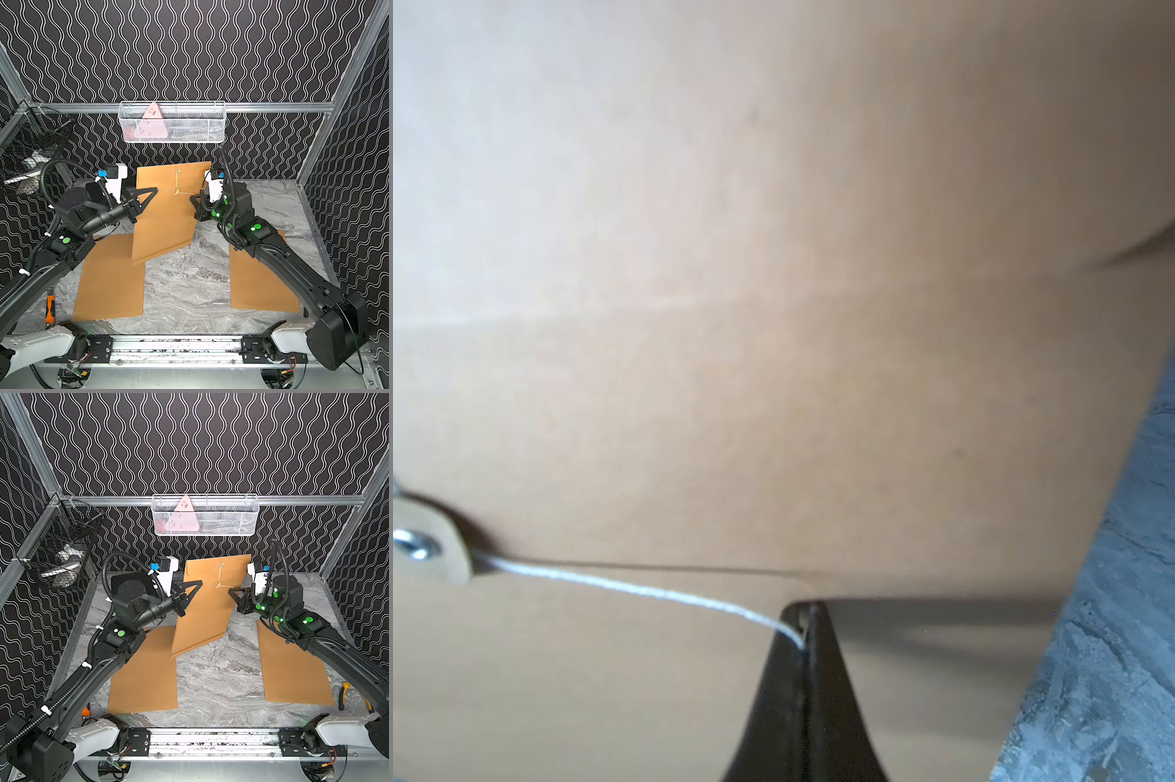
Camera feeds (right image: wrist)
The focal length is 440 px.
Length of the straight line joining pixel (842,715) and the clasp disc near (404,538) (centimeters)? 9.1
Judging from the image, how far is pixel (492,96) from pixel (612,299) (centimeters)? 2.1
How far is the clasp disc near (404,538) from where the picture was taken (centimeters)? 9.3
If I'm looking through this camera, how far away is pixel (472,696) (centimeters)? 14.9
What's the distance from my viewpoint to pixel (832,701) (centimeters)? 6.8
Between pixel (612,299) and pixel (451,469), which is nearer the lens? pixel (612,299)
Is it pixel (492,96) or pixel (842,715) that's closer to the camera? pixel (492,96)
